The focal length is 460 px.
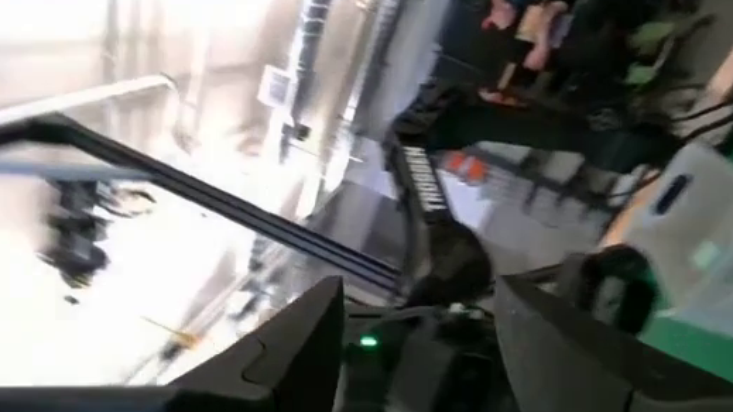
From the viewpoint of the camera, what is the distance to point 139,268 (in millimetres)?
3599

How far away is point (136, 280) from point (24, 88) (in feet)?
5.750

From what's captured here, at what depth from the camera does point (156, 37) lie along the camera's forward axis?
2901 millimetres

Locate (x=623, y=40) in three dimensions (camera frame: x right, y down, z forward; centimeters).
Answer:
(167.0, -107.6, 294.2)

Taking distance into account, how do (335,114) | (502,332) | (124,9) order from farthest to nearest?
1. (335,114)
2. (124,9)
3. (502,332)

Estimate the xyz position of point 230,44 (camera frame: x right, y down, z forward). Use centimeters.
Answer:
(-102.9, -122.9, 351.1)

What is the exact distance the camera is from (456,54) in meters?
3.752

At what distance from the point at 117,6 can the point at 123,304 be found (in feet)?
7.288

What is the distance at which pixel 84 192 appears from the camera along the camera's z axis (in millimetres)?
2830

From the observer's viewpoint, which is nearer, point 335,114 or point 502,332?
point 502,332

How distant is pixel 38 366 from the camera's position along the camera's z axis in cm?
314.2

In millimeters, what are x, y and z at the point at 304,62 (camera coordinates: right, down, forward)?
(-544, -1262, 4063)

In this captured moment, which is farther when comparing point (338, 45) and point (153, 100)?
point (338, 45)

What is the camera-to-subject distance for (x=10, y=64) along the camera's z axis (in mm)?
2228

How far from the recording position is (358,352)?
289 millimetres

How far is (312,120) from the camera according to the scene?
4601mm

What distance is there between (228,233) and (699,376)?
15.240 feet

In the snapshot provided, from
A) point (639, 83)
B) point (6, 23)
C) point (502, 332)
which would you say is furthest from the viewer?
point (639, 83)

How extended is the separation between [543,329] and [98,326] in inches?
160.62

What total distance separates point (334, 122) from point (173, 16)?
1933 millimetres

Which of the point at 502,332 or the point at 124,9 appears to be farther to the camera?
the point at 124,9

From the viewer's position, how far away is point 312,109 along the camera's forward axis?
4.539 metres

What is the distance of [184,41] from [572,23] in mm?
2566
